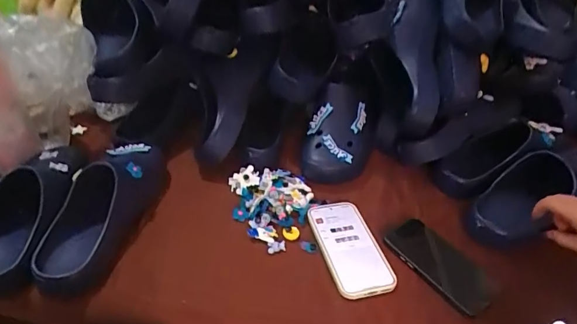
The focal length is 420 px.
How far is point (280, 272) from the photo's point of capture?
0.576m

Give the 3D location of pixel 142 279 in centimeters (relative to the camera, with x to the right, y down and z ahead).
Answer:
(-19.1, 15.4, 54.6)

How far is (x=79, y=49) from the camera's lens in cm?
64.9

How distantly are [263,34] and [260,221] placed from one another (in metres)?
0.305

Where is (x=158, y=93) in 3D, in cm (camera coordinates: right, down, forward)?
(-26.3, -13.8, 84.5)

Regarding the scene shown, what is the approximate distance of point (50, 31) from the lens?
60.7 cm

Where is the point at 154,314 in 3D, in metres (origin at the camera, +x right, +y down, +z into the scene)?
(-0.168, 0.191, 0.524)

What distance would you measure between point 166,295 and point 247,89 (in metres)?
0.458

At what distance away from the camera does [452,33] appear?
702mm

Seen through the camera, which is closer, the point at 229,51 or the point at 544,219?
the point at 544,219

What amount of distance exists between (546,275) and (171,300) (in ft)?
1.690

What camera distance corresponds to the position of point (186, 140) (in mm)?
865

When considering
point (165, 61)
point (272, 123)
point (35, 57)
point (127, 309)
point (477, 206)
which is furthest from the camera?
point (272, 123)

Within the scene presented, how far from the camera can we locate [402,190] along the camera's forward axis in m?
0.715

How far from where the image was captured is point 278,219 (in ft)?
2.138

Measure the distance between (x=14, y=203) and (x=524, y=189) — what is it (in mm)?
809

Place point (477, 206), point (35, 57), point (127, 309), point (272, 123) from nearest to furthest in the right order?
point (127, 309), point (35, 57), point (477, 206), point (272, 123)

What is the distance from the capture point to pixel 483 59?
2.245 ft

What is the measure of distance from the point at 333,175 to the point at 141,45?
427 millimetres

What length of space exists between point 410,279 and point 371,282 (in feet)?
0.207

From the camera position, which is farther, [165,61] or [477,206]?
[165,61]

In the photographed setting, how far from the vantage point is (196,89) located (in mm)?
807

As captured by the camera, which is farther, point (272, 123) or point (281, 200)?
point (272, 123)
